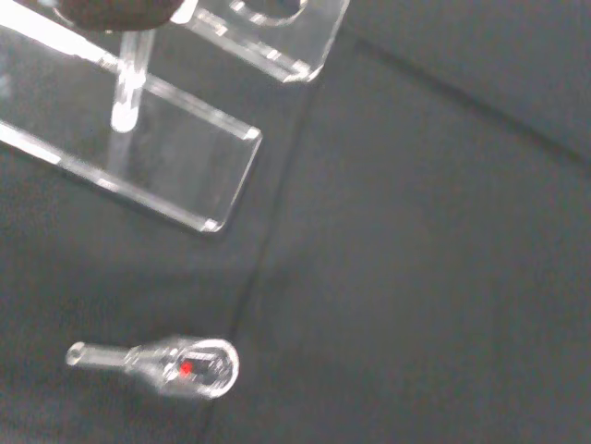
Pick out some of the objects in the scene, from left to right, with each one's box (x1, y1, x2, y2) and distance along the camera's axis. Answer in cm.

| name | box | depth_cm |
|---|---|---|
| clear plastic holder | [0, 0, 262, 232] | 42.8 |
| clear glass tube | [111, 30, 156, 133] | 35.1 |
| clear plastic holder | [172, 0, 349, 82] | 28.0 |

